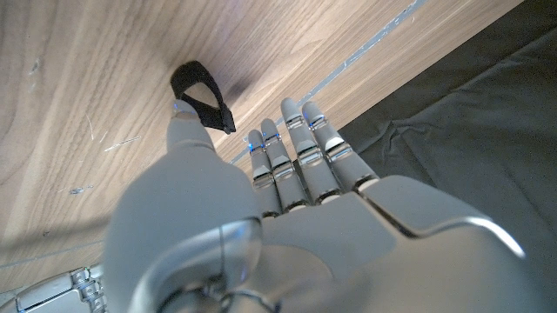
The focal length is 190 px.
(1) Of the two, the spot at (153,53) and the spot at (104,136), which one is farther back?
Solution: I think the spot at (104,136).
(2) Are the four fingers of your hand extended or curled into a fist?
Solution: Extended
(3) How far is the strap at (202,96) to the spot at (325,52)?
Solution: 0.155 metres
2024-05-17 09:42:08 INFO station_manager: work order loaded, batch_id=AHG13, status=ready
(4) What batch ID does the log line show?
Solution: The batch ID in the log line is AHG13.
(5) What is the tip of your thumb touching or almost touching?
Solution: A black strap-like loop
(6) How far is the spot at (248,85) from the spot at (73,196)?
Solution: Straight line: 0.267 metres.
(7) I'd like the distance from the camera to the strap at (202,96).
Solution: That's 0.206 metres.
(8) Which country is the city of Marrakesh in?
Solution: Morocco
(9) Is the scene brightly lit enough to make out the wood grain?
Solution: Yes, the grain is visible
